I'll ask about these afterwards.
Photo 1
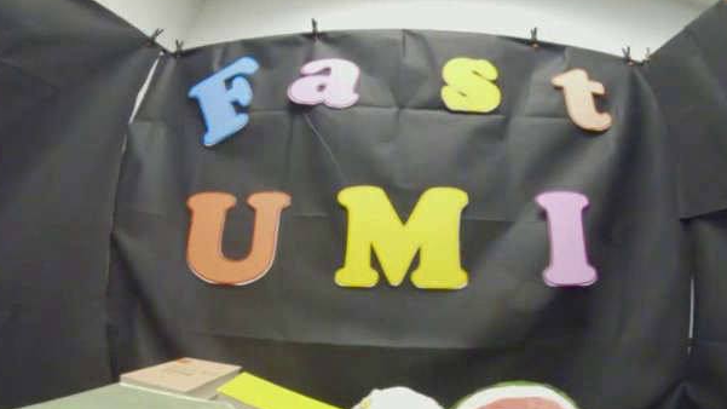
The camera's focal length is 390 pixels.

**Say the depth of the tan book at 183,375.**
67.0 cm

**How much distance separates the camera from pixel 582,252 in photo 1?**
97.0 cm

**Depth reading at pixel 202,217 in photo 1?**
111.5 cm

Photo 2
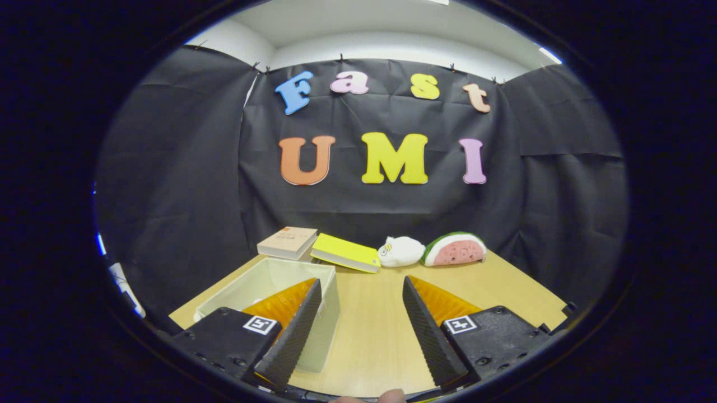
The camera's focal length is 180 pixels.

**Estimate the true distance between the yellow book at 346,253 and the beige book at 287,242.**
22.3 cm

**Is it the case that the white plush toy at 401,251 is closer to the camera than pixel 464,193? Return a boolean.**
true

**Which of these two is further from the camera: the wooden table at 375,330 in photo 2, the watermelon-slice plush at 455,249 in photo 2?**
the watermelon-slice plush

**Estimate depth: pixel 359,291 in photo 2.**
50.4 cm

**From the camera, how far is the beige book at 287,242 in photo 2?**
60.6 cm

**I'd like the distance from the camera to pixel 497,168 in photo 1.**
108.7 cm

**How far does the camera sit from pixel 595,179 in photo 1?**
103.0 cm

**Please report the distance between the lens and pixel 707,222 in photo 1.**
82.1 cm

